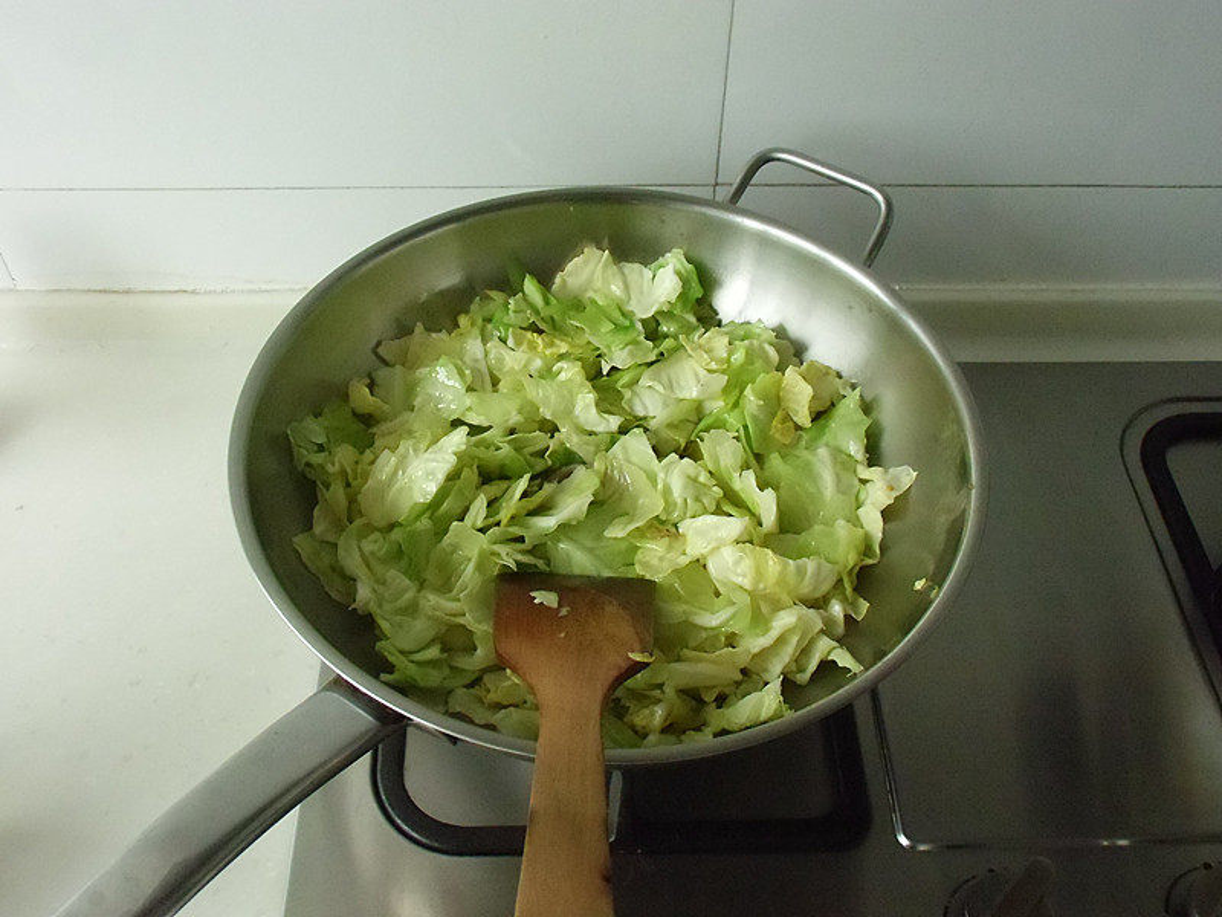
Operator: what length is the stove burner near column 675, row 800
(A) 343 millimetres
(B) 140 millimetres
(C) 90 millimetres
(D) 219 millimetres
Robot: (D) 219 millimetres
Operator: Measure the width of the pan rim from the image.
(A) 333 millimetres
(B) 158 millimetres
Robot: (A) 333 millimetres
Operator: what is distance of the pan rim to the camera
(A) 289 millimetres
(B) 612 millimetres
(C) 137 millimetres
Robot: (B) 612 millimetres
